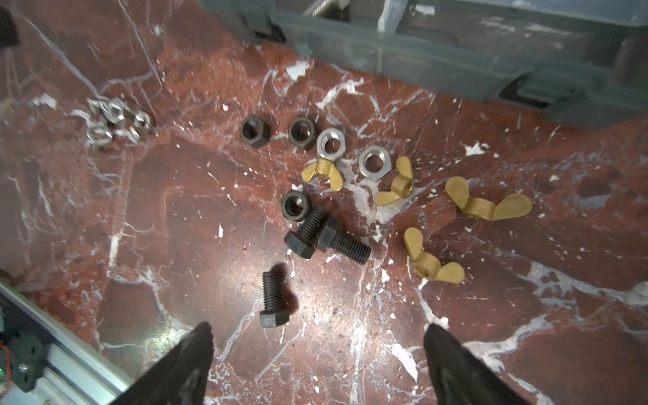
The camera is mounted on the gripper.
Query: To separate the lone black bolt seen at (274,302) from the silver nuts seen at (375,163) by inserting the gripper between them, on which side of the silver nuts seen at (375,163) does it enter in the image, left or right?
Result: left
Query: If this image loads line by line from the bottom up, which of the silver nuts seen at (375,163) or the lone black bolt seen at (274,302) appears on screen first?
Result: the lone black bolt
Query: If I stand where the camera is, which way do I move my hand to go from the silver nuts seen at (375,163) to the lone black bolt seen at (274,302), left or right?
Result: left
